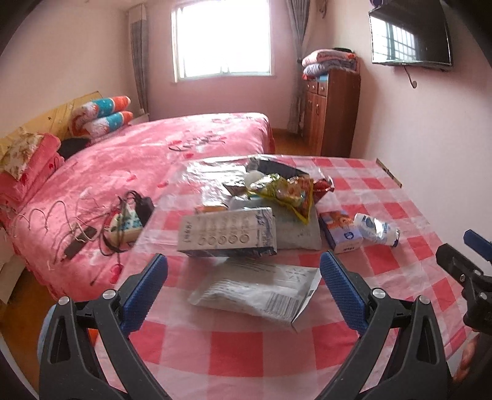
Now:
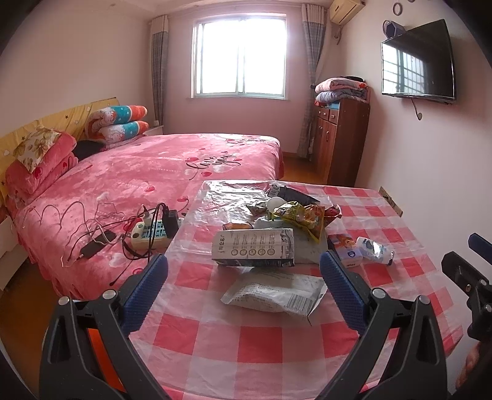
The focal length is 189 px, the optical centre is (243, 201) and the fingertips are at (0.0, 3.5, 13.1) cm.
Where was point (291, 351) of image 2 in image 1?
[274, 362]
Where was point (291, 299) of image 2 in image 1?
[270, 300]
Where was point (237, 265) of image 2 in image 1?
[209, 255]
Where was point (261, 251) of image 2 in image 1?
[232, 239]
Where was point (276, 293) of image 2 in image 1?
[252, 292]
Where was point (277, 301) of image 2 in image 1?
[252, 302]
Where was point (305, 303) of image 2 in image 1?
[289, 304]
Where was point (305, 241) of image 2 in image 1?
[289, 222]
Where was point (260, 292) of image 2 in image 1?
[231, 291]
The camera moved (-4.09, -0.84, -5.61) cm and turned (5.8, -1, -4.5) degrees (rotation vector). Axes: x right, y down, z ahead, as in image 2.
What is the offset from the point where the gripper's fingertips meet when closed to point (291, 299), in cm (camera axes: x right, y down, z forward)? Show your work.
Same point in image 1: (270, 300)
Lens distortion: too large to triangulate
Depth by eye: about 21.6 cm
Right of the camera: about 6.3 cm
Down from the camera: about 12.8 cm
From the fingertips = (right, down, depth) - fingertips = (6.3, 12.8, 21.6) - (0.0, 3.5, 13.1) = (6.3, 9.3, 8.5) cm
Would closing now pinch that exact spot? no
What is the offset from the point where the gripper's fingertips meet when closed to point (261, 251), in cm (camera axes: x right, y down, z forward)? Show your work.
Same point in image 1: (232, 239)
Lens distortion: small
Corrected for the turn = (232, 239) rotated by (-5.8, 1, 4.5) degrees = (231, 258)
Parallax in x = 231 - 261 = -30 px
Pixels from centre = 231 - 243 = -12 px
Depth = (focal length * move right - pixels from centre * move ahead) / parallax = (189 * (-4.09) - (-12) * (-5.61)) / (-30) = (-773.01 - 67.32) / (-30) = -840.33 / (-30) = 28.0 cm
Right of the camera: about 2.7 cm
Down from the camera: about 7.7 cm
From the fingertips = (right, down, depth) - fingertips = (2.7, 7.7, 28.0) - (0.0, 3.5, 13.1) = (2.7, 4.2, 14.9) cm
Would closing now pinch that exact spot? no
